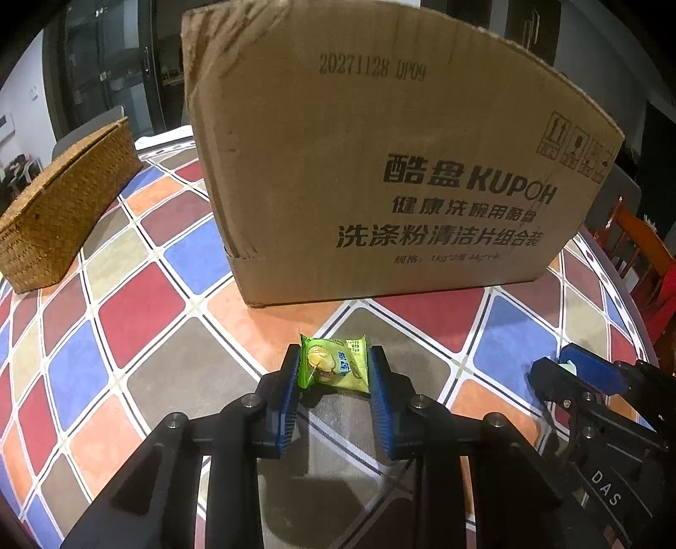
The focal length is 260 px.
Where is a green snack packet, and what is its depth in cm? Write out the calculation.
Location: (336, 362)
Edges: (333, 386), (335, 339)
Size in pixels = √((335 − 333)² + (386 − 339)²) = 47 px
Physical size ≈ 2.2 cm
Depth = focal length × physical size / size in pixels = 260 × 2.2 / 47 = 12.2 cm
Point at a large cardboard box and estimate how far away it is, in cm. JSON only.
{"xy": [379, 147], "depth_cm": 7.8}
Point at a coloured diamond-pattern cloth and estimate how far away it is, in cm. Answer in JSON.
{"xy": [146, 330], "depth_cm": 13.5}
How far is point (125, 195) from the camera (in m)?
0.24
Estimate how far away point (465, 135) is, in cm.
7.4
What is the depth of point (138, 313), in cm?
14.2
